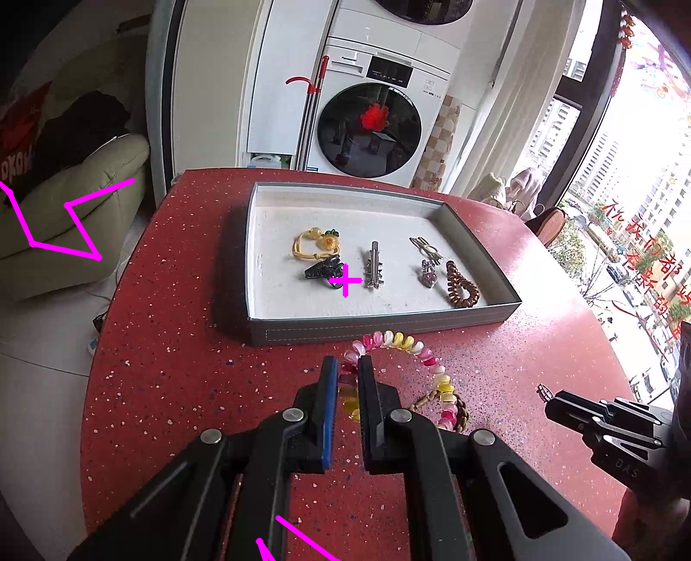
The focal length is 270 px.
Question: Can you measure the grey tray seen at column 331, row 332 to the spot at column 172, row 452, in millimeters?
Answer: 152 mm.

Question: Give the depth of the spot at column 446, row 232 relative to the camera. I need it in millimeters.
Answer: 386 mm.

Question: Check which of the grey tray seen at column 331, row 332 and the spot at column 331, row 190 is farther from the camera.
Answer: The spot at column 331, row 190.

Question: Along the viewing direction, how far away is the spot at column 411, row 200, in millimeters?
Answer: 376 mm.

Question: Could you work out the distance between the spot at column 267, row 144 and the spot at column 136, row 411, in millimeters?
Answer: 1234 mm.

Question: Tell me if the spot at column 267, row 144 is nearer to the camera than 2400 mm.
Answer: Yes.

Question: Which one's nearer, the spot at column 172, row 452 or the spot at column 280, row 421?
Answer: The spot at column 280, row 421.

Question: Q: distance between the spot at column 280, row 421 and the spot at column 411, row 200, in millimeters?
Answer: 371 mm.

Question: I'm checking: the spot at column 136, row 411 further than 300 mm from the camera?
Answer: No.

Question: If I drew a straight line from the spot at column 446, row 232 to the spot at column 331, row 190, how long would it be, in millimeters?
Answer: 187 mm.

